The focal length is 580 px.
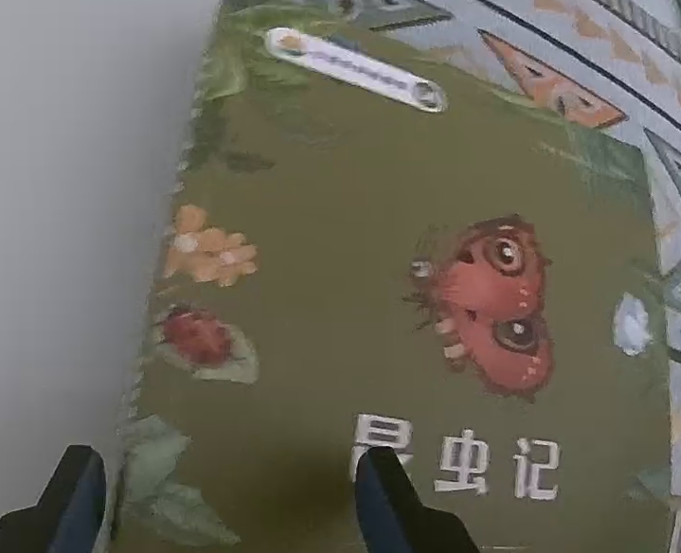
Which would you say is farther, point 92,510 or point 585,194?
point 585,194

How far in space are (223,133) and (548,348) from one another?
0.351ft

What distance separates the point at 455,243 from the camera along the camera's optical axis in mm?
157

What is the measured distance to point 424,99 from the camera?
16.7 cm

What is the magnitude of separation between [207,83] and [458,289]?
8.4 cm

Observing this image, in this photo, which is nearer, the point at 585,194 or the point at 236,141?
the point at 236,141

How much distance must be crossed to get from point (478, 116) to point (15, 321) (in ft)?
0.480

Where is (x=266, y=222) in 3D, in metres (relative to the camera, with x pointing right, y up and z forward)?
(-0.017, 0.013, 0.136)

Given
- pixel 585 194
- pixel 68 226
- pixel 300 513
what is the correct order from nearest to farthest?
pixel 300 513 < pixel 68 226 < pixel 585 194

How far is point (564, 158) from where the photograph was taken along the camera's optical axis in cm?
18.6

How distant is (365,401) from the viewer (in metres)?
0.134

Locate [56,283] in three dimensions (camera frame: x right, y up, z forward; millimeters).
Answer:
(-73, -1, 137)

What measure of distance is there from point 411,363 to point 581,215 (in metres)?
0.084

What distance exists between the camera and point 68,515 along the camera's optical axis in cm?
8.3

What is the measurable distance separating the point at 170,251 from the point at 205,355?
0.080ft

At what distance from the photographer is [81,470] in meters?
0.094

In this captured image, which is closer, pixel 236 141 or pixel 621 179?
pixel 236 141

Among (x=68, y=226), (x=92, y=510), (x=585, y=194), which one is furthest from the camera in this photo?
(x=585, y=194)

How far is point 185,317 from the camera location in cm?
12.2

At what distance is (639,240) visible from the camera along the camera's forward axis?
0.190 meters

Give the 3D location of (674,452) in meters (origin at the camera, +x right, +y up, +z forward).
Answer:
(0.143, -0.069, 0.207)

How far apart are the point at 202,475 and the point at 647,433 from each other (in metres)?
0.142

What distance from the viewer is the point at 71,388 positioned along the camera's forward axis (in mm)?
131
